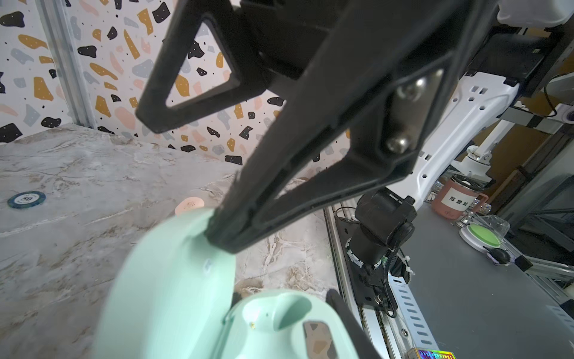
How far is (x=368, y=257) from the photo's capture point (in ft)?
1.213

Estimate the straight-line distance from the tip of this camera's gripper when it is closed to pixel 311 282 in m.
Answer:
0.267

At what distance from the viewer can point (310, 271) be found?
1.170ft

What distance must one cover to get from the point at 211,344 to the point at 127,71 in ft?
2.319

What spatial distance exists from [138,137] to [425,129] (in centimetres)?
77.5

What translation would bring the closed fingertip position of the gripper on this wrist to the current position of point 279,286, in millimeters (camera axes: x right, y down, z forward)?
(-5, 93, 226)

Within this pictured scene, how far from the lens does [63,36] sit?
1.602ft

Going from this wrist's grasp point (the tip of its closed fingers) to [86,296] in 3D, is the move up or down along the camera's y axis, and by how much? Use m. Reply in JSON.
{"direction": "down", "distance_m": 0.072}

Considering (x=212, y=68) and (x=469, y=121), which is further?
(x=212, y=68)

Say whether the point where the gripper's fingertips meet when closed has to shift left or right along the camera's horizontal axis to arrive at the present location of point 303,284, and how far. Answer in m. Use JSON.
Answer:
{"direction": "right", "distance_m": 0.034}

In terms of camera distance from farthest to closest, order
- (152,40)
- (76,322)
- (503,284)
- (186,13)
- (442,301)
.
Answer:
(152,40) → (503,284) → (442,301) → (76,322) → (186,13)

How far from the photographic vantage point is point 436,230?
55.7 centimetres

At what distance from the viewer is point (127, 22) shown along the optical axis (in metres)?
0.488

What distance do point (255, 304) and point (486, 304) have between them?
539 millimetres

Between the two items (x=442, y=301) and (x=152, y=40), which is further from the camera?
(x=152, y=40)

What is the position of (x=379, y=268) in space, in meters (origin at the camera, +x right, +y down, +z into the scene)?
(0.187, 0.143, 0.389)

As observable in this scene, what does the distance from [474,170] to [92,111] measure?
1.542 m

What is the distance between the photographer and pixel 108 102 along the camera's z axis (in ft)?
1.918

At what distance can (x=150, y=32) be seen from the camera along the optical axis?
498mm

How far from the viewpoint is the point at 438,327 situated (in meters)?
0.327

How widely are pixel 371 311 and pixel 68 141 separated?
73.6cm

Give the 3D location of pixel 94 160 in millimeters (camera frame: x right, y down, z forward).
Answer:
(-425, -62, 453)

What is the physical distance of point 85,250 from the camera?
0.290 m

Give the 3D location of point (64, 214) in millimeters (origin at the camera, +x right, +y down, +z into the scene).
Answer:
(-357, 38, 326)

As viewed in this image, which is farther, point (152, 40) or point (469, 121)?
point (152, 40)

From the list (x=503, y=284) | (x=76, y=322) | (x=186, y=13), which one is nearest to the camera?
(x=186, y=13)

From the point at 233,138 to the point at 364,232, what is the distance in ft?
1.513
